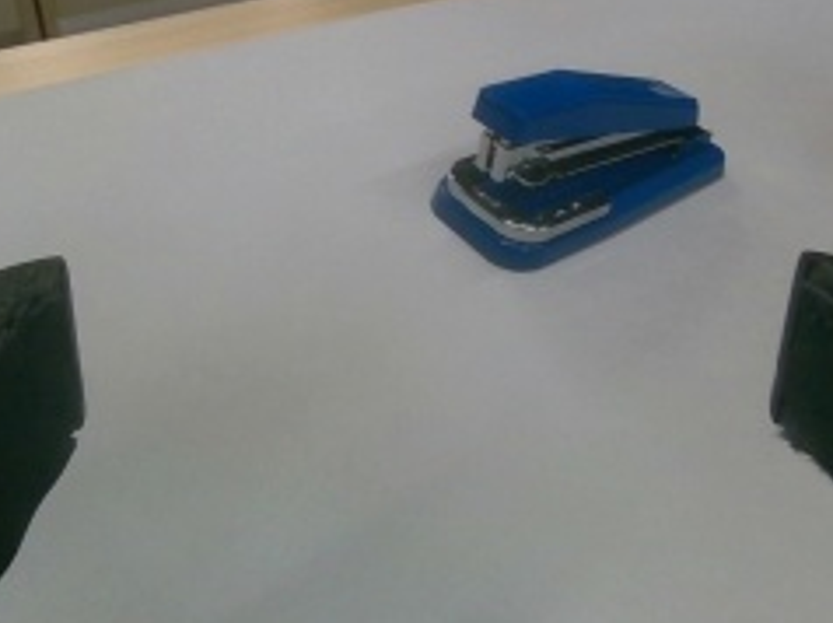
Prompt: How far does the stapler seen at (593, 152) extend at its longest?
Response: About 0.114 m

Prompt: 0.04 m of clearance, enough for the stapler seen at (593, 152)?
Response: No

